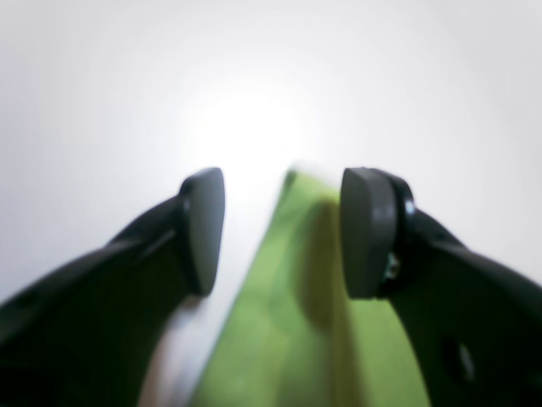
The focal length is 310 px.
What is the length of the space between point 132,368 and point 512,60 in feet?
0.855

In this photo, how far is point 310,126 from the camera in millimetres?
158

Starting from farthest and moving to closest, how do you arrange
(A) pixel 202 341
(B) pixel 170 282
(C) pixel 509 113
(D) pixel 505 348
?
(C) pixel 509 113 > (A) pixel 202 341 > (B) pixel 170 282 > (D) pixel 505 348

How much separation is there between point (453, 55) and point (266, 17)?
11.7cm

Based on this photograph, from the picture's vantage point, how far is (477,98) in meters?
0.181

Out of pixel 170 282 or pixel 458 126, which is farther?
pixel 458 126

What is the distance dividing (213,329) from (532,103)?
0.233 meters

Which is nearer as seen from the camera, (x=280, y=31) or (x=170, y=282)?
(x=170, y=282)

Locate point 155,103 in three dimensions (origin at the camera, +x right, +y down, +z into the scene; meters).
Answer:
(-0.054, -0.047, 0.147)

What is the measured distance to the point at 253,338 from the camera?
0.434 ft

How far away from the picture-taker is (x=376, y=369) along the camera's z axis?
0.445ft

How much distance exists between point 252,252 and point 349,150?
7.3cm

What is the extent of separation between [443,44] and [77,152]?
0.210m

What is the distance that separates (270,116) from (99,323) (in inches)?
4.75

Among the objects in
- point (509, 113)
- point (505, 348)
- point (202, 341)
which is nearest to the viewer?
point (505, 348)

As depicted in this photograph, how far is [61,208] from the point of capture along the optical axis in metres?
0.131

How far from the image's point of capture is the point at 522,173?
6.93 inches

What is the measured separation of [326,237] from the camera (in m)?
0.145

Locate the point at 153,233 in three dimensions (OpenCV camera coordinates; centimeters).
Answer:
(-3.0, 0.8, 7.9)

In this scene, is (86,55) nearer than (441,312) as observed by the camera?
No

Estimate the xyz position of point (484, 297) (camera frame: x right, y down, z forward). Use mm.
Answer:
(43, 19, 59)

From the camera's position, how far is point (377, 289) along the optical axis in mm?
92

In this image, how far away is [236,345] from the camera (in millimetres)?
131
